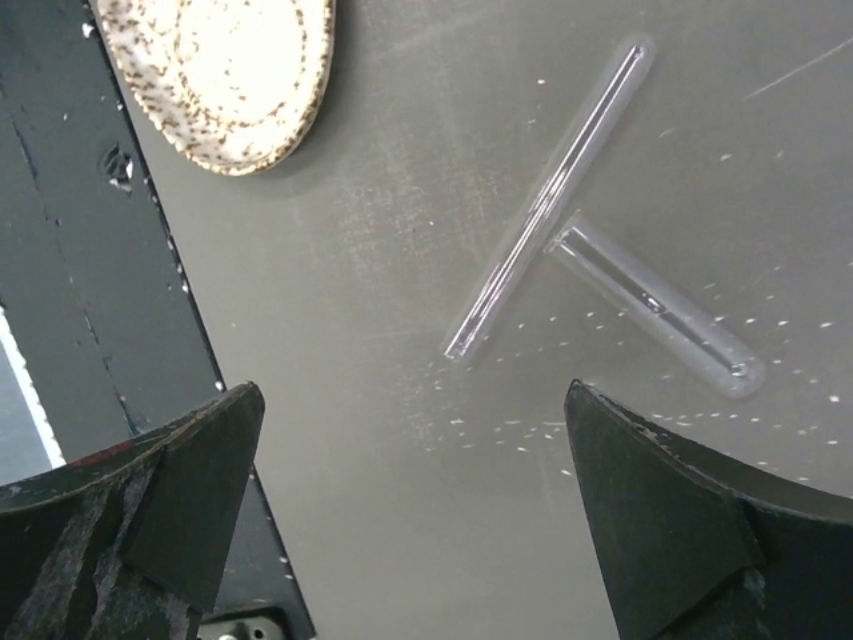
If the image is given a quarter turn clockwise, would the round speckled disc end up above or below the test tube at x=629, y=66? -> above
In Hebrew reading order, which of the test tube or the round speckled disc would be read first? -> the test tube
